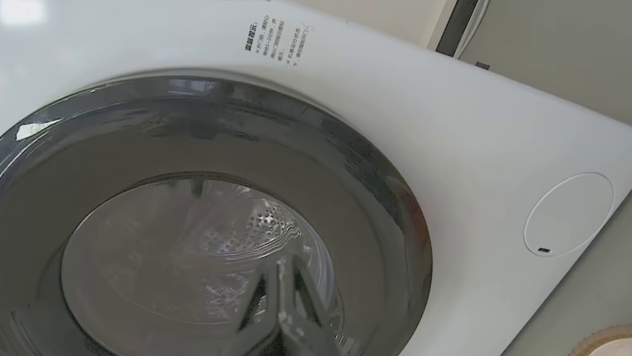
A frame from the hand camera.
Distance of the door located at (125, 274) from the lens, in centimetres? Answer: About 35.1 centimetres.
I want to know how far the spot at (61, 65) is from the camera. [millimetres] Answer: About 244 millimetres.
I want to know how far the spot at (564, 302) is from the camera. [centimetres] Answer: About 38.8 centimetres.
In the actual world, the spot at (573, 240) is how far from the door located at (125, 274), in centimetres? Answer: About 41.5 centimetres.
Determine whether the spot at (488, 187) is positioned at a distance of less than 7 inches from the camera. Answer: No.
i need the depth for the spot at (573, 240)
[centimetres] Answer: About 37.0 centimetres.
